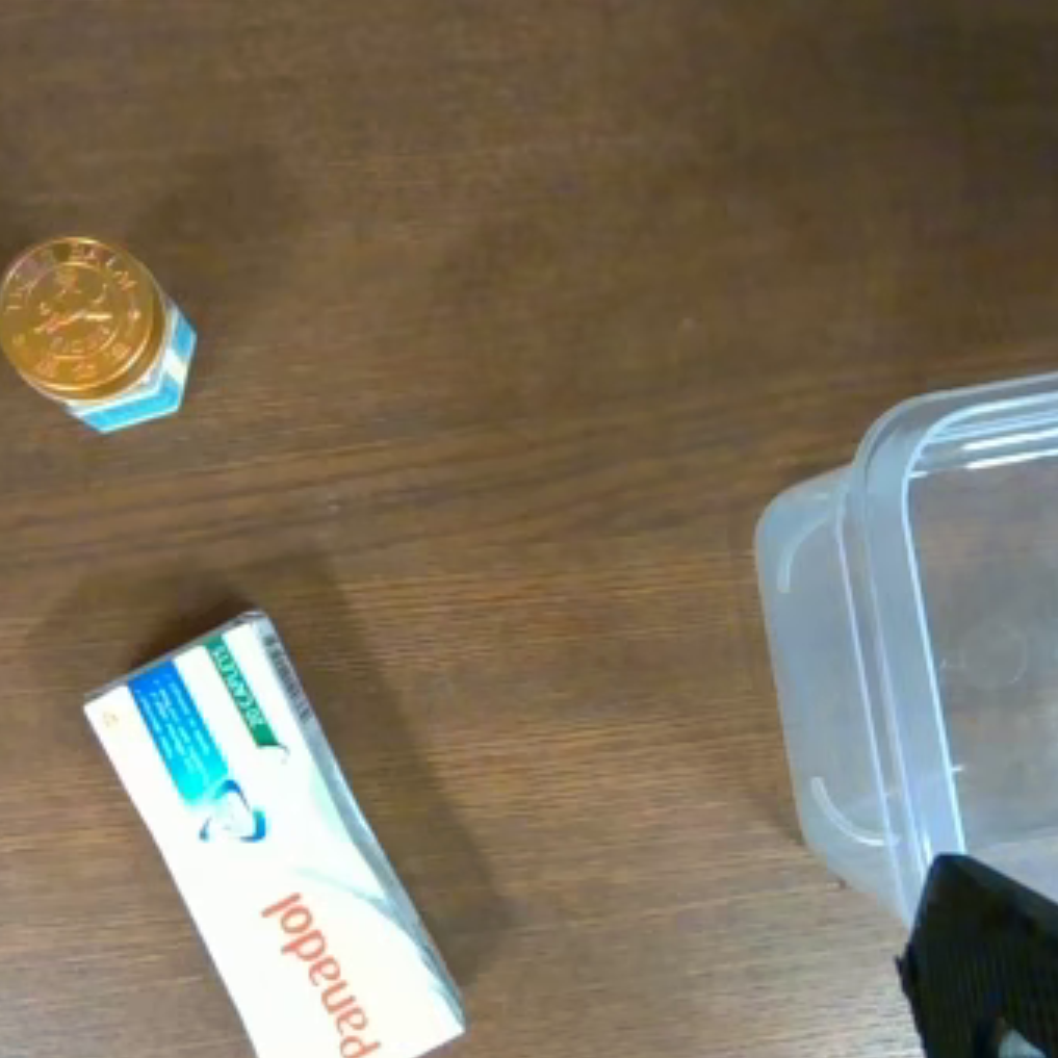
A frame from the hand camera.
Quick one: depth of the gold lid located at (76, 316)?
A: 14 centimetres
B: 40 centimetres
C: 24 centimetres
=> C: 24 centimetres
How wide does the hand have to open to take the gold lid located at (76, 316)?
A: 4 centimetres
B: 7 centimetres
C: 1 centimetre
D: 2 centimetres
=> A: 4 centimetres
